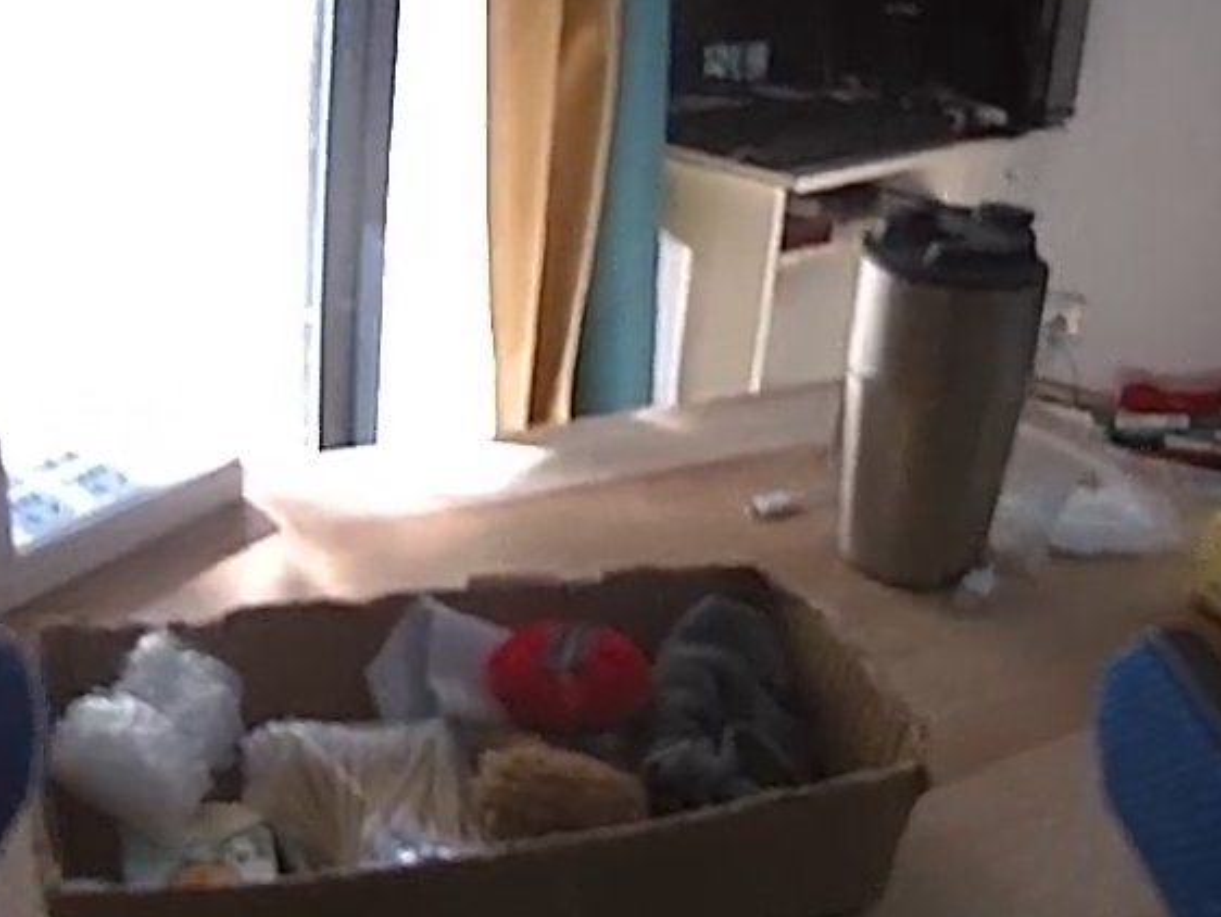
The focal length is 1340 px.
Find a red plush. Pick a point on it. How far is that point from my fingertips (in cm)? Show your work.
Where the fingertips would meet: at (551, 623), depth ≈ 13.1 cm
Red plush: at (559, 676), depth ≈ 41.8 cm
Ahead = object depth - fingertip depth = 41.8 - 13.1 = 28.7 cm
Right of the fingertips ≈ 0.2 cm
Down from the fingertips ≈ 9.5 cm
Distance = √(ahead² + right² + down²) = √(28.7² + 0.2² + 9.5²) = 30.2 cm
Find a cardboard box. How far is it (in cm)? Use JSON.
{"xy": [583, 902], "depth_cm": 34.4}
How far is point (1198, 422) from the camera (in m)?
2.149
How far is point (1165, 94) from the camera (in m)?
2.138
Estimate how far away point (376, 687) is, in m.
0.434
